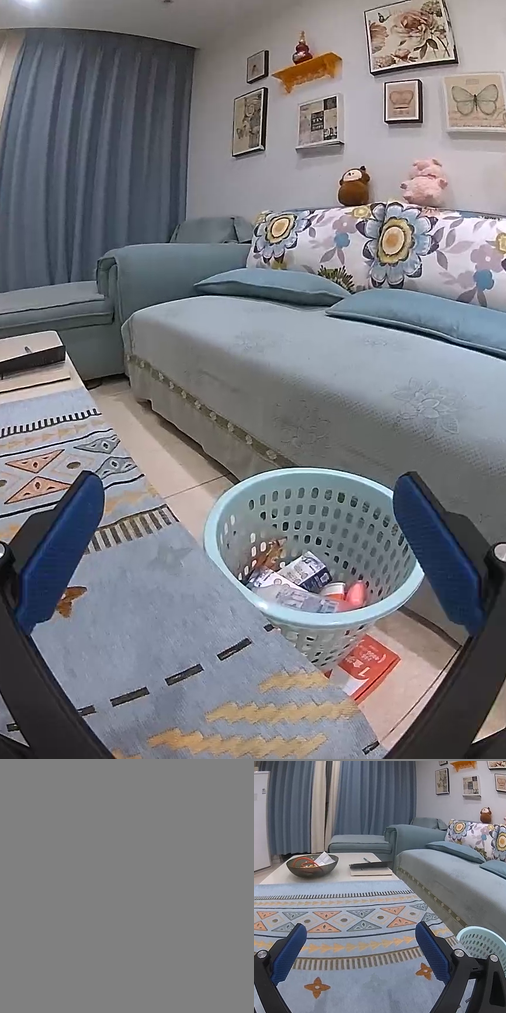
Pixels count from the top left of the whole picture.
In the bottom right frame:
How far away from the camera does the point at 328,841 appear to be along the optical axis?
7.482 ft

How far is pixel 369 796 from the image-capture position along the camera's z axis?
215.0 centimetres

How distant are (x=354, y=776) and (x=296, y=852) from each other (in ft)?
5.713

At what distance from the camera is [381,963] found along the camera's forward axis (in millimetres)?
248

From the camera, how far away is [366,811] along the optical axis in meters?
2.238

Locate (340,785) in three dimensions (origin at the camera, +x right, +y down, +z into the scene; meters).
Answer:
(-0.625, -1.795, 1.944)

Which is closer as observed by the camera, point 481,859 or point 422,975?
point 422,975

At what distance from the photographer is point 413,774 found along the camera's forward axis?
2.141 meters

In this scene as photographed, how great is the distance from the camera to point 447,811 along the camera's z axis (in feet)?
5.611

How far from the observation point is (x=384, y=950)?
280 mm

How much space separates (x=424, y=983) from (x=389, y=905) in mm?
275

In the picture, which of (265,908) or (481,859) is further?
(481,859)

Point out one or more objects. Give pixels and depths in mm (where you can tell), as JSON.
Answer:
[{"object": "pen", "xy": [366, 860]}, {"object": "dark bowl", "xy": [312, 866]}, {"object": "patterned blue tablecloth", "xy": [327, 917], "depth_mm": 361}]

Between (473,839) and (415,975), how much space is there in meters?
1.352

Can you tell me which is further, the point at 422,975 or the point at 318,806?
the point at 318,806

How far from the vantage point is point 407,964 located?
24.8 centimetres

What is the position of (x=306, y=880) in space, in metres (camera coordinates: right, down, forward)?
(-0.333, -0.032, 0.581)

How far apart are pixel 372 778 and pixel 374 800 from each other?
0.456 metres
